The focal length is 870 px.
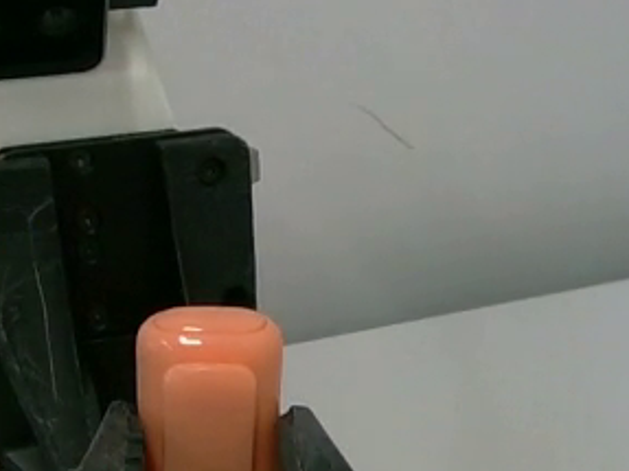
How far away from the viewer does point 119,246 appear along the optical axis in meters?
0.21

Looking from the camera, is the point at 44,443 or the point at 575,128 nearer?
the point at 44,443

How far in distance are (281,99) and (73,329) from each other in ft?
2.06

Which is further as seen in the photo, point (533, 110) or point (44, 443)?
point (533, 110)

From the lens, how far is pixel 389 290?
3.056 feet

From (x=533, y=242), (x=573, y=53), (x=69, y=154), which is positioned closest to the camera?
(x=69, y=154)

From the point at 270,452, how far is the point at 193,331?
23mm

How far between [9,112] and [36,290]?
0.152 ft

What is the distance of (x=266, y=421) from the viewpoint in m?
0.13

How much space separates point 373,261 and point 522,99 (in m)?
0.22

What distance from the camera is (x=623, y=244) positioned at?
37.03 inches

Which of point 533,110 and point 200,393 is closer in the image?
point 200,393

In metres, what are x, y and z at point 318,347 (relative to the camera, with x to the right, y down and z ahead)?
(0.003, 0.107, 0.820)

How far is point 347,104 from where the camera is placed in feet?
2.68

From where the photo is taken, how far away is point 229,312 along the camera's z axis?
0.14 meters

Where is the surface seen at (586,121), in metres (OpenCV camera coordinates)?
(0.257, -0.107, 0.860)

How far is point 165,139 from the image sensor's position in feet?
0.70

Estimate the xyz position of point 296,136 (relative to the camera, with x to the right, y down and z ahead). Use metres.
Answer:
(-0.018, -0.093, 0.836)

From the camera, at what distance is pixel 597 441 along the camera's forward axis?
26.79 inches

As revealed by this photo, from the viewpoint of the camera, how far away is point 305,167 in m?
0.85

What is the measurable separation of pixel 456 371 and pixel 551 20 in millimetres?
323

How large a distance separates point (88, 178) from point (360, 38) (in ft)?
1.99

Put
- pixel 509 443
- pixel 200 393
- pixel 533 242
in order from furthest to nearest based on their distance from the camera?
pixel 533 242 → pixel 509 443 → pixel 200 393
